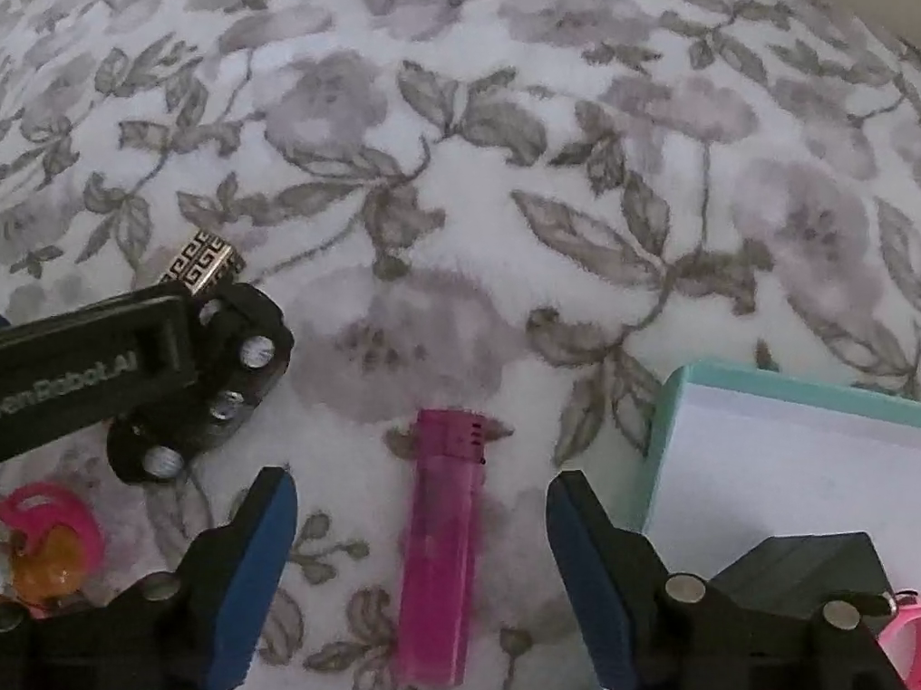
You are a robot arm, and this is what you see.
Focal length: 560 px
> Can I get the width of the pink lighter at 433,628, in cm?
2.0 cm
